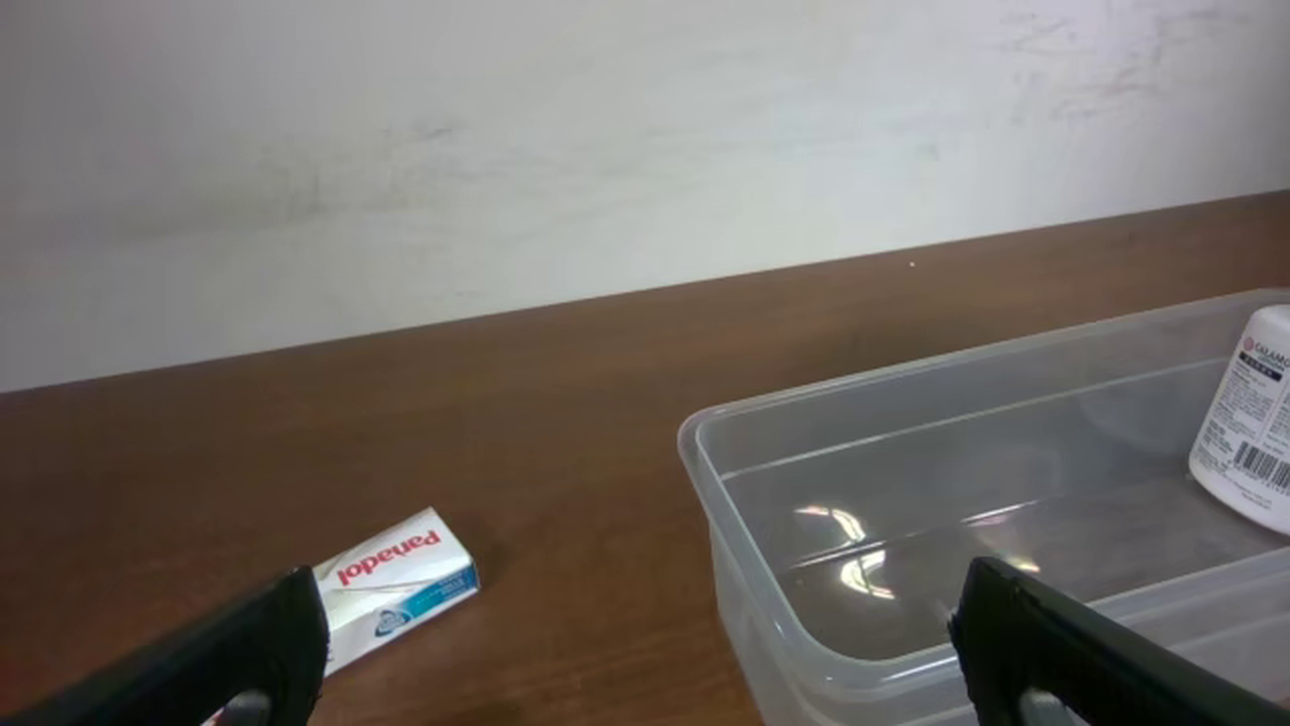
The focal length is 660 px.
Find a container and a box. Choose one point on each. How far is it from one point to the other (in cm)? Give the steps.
Container: at (1000, 450), depth: about 31.3 cm
Box: at (406, 575), depth: about 29.9 cm
Difference in the image plane: about 28.6 cm
Depth difference = 31.3 - 29.9 = 1.4 cm
Total distance = sqrt(difference in the image plane^2 + depth difference^2) = sqrt(28.6^2 + 1.4^2) = 28.6 cm
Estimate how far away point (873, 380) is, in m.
0.278
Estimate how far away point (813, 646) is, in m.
0.168
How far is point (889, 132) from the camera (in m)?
0.611
